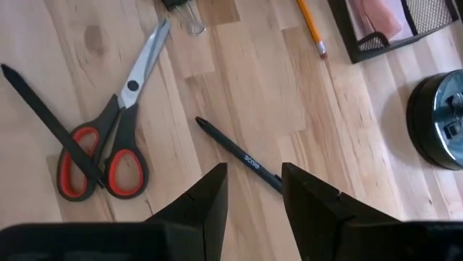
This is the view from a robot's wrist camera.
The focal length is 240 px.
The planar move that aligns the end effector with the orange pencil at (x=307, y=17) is 7.4 cm to the right and 8.4 cm up.
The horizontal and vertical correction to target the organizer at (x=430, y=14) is 22.2 cm to the right and 8.8 cm up.
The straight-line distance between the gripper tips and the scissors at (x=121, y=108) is 17.5 cm.
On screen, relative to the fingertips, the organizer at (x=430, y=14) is higher.
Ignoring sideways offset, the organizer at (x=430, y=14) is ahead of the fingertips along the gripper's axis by 21.7 cm.
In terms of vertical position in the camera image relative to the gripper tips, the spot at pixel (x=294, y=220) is further down.
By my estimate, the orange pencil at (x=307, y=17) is 27.7 cm from the camera.
